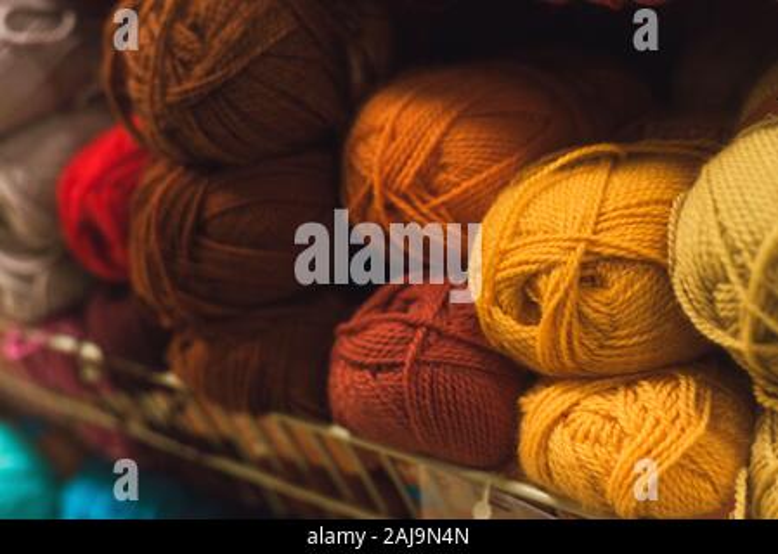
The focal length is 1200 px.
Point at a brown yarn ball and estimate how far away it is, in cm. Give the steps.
Pixel: (224, 236)
Endpoints: (132, 283), (333, 179)
Size in the image = sqrt((333 - 132)^2 + (283 - 179)^2) = 226 px
True size ≈ 9.0 cm
Depth = focal length * true size / size in the image = 1200 * 9.0 / 226 = 47.8 cm
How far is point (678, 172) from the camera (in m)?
0.399
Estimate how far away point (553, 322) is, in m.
0.392
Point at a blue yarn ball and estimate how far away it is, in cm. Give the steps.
Pixel: (144, 508)
Endpoints: (63, 492), (220, 508)
Size in the image = sqrt((220 - 63)^2 + (508 - 492)^2) = 158 px
True size ≈ 8.1 cm
Depth = focal length * true size / size in the image = 1200 * 8.1 / 158 = 61.5 cm
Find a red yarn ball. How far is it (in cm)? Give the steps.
Pixel: (425, 378)
Endpoints: (347, 322), (513, 442)
Size in the image = sqrt((513 - 347)^2 + (442 - 322)^2) = 205 px
True size ≈ 7.4 cm
Depth = focal length * true size / size in the image = 1200 * 7.4 / 205 = 43.3 cm
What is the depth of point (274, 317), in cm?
49.5
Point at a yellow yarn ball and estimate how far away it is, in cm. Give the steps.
Pixel: (588, 262)
Endpoints: (543, 373), (636, 144)
Size in the image = sqrt((636 - 543)^2 + (373 - 144)^2) = 247 px
True size ≈ 8.1 cm
Depth = focal length * true size / size in the image = 1200 * 8.1 / 247 = 39.4 cm
